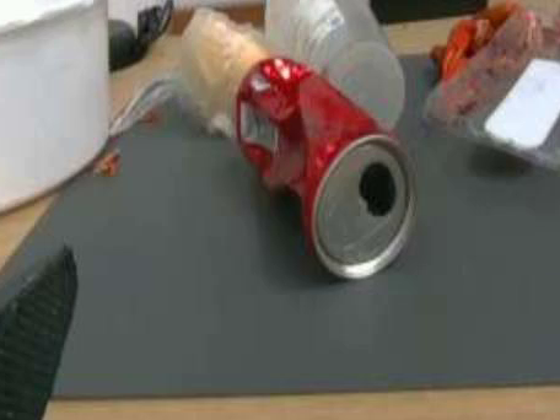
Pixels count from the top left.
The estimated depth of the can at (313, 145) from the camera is 267 millimetres.
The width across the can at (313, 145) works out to 48 millimetres.
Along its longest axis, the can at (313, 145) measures 133 millimetres.
